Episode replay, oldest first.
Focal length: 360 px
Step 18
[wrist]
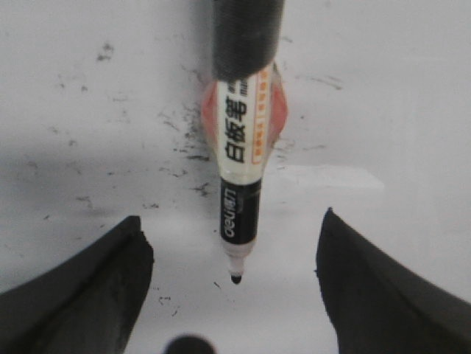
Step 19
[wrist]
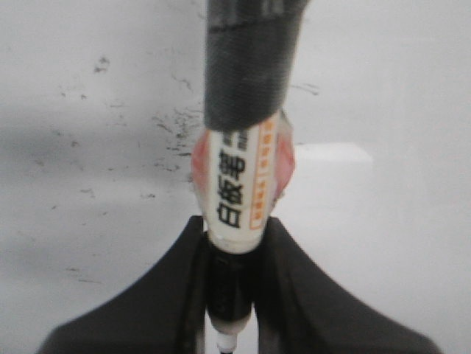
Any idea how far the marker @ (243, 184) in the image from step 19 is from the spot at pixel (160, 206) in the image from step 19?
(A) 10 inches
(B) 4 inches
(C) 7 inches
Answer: B
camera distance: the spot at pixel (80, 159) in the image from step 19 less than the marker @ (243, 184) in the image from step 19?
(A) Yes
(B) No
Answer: B
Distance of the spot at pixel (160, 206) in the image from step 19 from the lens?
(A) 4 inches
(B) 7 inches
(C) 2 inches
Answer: B
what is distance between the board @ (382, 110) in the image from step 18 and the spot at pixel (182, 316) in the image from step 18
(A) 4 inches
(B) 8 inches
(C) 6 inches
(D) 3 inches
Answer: C
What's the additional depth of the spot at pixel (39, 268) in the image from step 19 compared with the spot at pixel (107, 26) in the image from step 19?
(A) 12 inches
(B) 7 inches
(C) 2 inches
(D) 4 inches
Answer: D
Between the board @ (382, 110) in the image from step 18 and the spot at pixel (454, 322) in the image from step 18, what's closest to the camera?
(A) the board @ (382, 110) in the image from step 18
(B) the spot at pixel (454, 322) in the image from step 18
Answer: B
